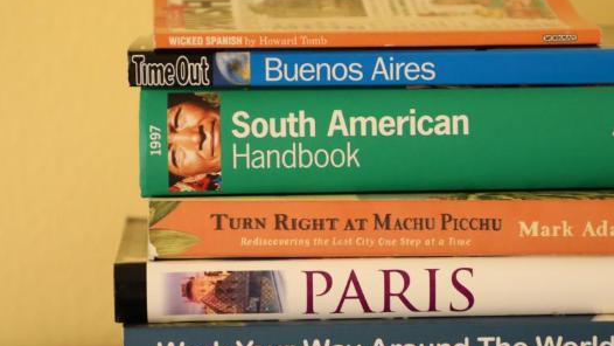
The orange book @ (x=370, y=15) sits 0.720 metres from the camera.
